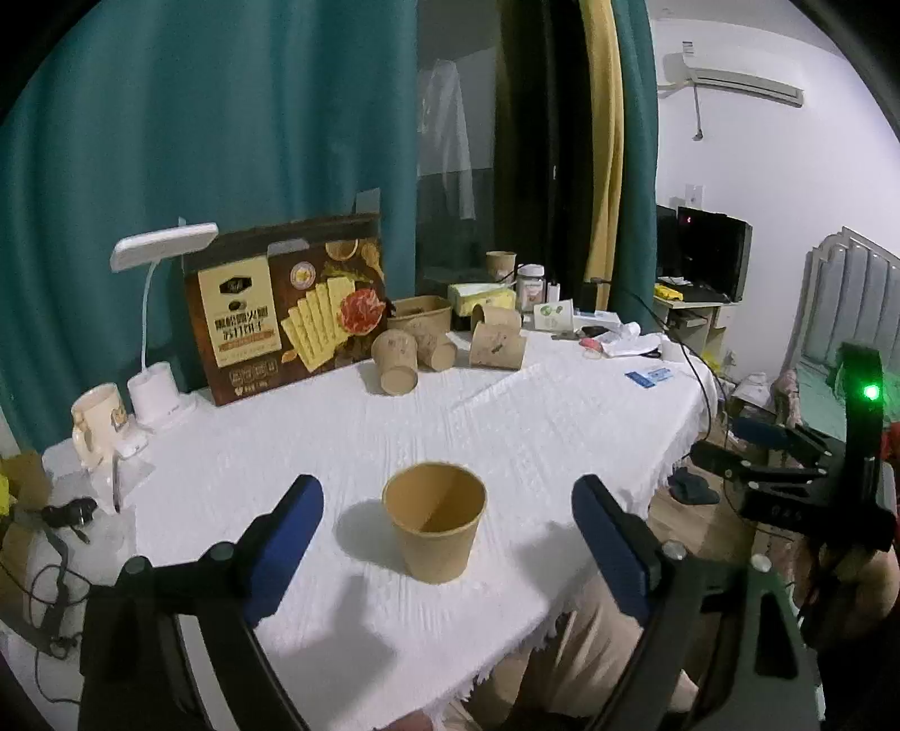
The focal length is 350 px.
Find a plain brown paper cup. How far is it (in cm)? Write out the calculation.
Position in the image: (498, 346)
Endpoints: (471, 343), (524, 351)
Size in pixels = √((524 − 471)² + (351 − 343)²) = 54 px
True size ≈ 8.5 cm
Depth = focal length × true size / size in pixels = 350 × 8.5 / 54 = 55.1 cm
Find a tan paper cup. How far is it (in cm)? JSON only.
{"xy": [432, 501], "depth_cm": 26.5}
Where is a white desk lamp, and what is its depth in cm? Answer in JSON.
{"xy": [157, 402], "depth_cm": 40.8}
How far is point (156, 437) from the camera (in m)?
0.38
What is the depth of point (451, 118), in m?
1.25
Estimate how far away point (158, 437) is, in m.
0.38
